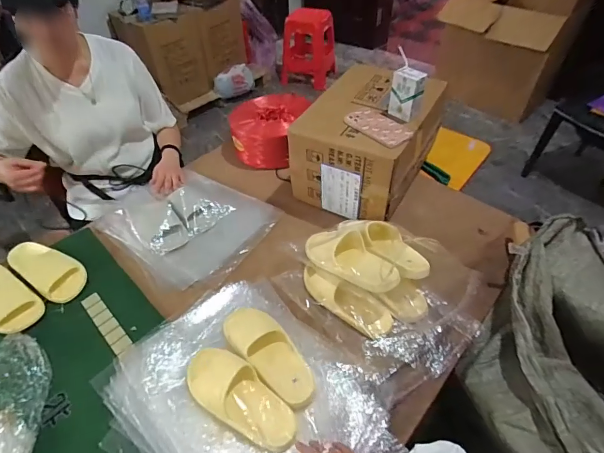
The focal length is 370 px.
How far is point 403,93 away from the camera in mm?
830

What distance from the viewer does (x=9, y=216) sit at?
1.80 meters

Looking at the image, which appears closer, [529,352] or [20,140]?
[529,352]

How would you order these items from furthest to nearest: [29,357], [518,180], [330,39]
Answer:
[330,39]
[518,180]
[29,357]

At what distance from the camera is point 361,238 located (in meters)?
0.82

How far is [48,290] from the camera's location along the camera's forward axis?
817 mm

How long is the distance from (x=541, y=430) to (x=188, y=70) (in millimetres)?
2210

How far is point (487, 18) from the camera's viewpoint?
6.010 ft

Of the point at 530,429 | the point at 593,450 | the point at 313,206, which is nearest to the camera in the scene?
the point at 593,450

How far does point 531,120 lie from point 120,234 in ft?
6.54

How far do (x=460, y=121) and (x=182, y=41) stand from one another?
156.4 cm

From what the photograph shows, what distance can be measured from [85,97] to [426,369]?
1.10 meters

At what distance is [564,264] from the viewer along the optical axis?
2.443 feet

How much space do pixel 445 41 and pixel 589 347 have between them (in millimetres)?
1899

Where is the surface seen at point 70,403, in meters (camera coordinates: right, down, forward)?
(-0.446, 0.341, 0.690)

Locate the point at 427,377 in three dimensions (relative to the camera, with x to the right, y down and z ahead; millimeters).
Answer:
(242, 292, 708)

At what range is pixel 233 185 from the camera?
3.757 feet

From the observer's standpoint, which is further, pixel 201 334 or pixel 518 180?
pixel 518 180

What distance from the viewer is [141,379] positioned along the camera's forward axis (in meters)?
0.69

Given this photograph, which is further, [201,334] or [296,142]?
[296,142]

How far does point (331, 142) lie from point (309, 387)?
0.52m

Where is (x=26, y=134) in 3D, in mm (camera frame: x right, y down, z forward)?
(-766, -256, 1018)

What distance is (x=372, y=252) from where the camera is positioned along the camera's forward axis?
2.671 feet
